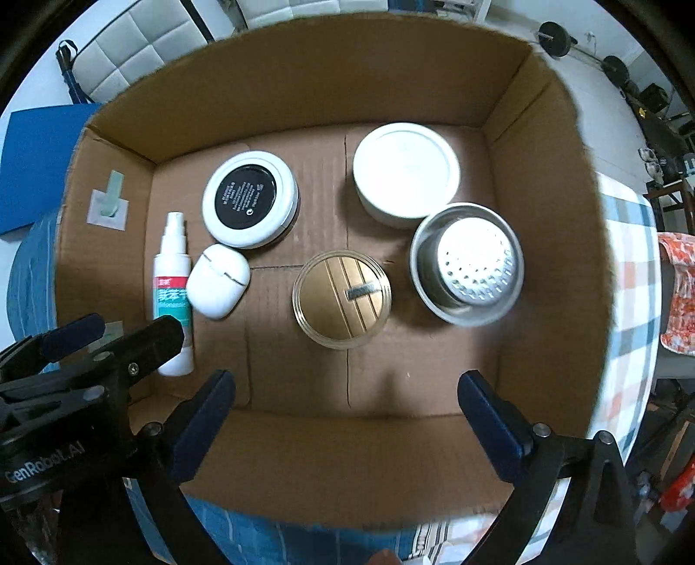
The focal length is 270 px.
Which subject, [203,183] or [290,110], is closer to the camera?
[290,110]

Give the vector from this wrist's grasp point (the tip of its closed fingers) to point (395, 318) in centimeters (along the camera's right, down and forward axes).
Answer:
(3.4, -2.1, 5.5)

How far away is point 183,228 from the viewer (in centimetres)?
18.3

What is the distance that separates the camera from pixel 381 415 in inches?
7.32

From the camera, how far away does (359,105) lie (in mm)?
145

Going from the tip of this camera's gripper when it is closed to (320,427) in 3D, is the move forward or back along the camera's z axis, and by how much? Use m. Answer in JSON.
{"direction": "forward", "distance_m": 0.047}

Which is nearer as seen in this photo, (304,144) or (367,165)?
(367,165)

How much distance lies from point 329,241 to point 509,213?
0.442 ft

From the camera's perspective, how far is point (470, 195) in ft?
0.569

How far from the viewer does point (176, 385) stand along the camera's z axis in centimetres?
19.8

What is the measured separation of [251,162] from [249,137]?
1.72 inches

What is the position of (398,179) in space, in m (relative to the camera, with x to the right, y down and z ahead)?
(0.030, -0.065, 0.140)

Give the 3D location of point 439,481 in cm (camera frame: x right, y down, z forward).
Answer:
(5.3, 10.6, 11.9)

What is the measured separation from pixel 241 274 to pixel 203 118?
0.386 feet

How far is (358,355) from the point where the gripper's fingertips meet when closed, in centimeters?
5.8

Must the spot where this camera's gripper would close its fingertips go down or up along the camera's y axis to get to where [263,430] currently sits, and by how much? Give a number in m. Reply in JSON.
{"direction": "down", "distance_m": 0.061}

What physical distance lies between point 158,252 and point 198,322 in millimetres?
76

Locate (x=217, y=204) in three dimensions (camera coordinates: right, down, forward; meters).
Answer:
(-0.088, -0.062, 0.160)

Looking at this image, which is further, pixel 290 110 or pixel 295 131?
pixel 295 131

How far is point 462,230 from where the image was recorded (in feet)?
0.413

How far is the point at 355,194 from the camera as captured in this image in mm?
183

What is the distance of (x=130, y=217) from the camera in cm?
16.1

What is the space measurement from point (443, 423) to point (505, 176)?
19.0cm

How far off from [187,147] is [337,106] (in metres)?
0.126

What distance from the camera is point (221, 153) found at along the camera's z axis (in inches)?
7.33
